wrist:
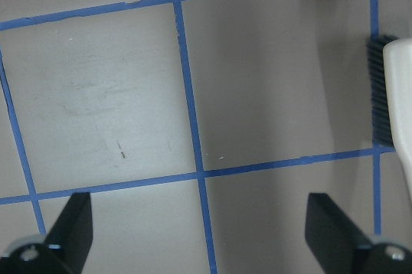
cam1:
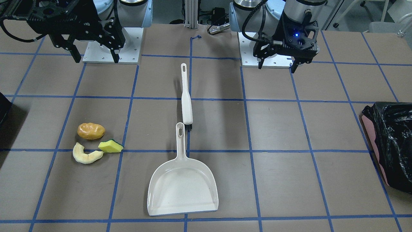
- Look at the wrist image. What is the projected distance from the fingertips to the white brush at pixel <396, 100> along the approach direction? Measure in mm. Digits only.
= 270
